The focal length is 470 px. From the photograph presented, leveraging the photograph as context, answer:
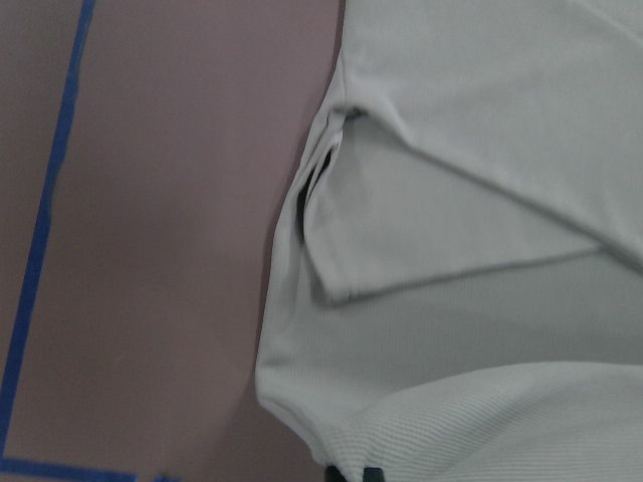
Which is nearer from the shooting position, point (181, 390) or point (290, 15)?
point (181, 390)

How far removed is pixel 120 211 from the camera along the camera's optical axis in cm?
31.9

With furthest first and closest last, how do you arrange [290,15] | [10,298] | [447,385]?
[290,15]
[10,298]
[447,385]

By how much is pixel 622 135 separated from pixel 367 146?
197 mm

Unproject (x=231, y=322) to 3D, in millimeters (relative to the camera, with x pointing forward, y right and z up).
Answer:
(320, -62, -54)

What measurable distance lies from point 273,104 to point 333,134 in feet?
0.154

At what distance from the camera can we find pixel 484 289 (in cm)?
33.6

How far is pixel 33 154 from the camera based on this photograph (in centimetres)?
31.6

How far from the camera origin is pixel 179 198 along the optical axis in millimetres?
323

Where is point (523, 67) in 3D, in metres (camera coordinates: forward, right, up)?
(0.351, 0.152, 0.133)

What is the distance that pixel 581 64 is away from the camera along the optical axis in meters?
0.355

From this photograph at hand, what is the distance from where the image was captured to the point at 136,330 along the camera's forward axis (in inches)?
12.40

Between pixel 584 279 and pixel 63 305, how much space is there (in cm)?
36.8

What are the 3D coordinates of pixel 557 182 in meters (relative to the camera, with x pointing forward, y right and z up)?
(0.346, 0.174, 0.046)

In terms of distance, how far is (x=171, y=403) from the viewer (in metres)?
0.314

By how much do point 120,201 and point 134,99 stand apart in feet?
0.236

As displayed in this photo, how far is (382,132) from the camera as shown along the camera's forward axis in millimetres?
338

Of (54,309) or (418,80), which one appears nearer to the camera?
(54,309)

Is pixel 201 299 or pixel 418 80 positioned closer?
pixel 201 299

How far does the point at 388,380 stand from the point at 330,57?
0.766 feet

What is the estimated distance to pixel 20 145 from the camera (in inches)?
12.43

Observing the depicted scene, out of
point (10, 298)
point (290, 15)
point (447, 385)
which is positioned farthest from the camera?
point (290, 15)

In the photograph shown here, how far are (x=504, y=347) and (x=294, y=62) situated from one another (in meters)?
0.254
